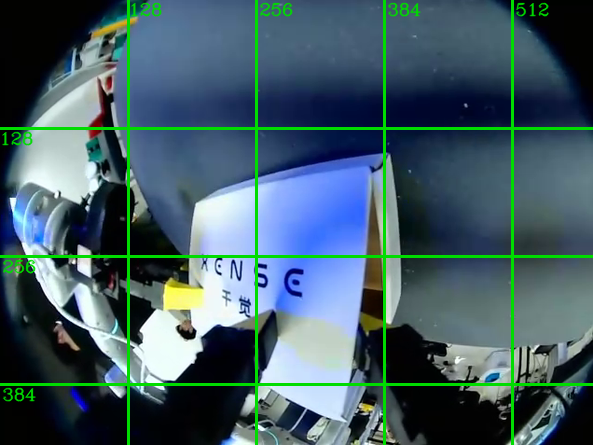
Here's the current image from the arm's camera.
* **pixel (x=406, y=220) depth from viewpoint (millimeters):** 130
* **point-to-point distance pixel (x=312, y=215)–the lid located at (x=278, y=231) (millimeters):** 26
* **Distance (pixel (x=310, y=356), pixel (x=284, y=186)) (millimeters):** 105
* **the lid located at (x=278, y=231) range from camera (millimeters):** 118
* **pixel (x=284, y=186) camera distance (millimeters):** 118
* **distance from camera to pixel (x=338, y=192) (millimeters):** 95
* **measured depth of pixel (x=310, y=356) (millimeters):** 96
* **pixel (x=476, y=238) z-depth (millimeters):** 99
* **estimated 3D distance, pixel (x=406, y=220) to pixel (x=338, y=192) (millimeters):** 71
